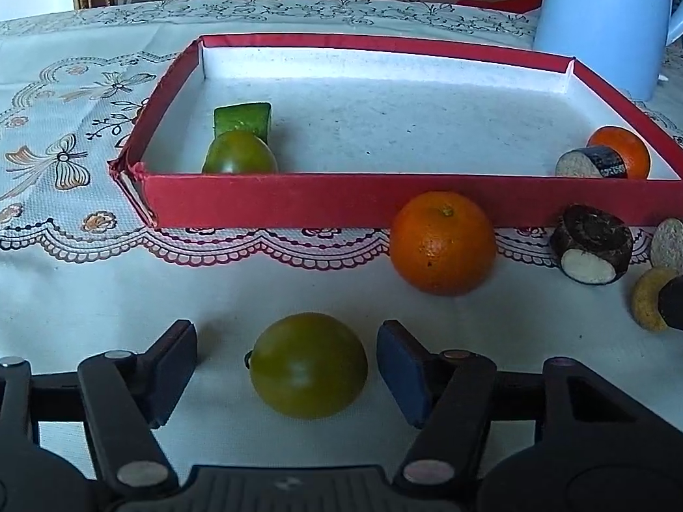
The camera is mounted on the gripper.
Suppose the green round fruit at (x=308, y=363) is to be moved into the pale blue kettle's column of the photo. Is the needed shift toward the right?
Yes

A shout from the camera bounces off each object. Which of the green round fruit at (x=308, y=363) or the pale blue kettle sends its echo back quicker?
The green round fruit

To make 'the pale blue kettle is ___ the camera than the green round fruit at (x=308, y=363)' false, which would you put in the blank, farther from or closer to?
Closer to

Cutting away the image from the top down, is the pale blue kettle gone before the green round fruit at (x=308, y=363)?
Yes

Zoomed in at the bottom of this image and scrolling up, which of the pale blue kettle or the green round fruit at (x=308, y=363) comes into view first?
The green round fruit

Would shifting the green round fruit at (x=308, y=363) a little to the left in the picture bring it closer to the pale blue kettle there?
No

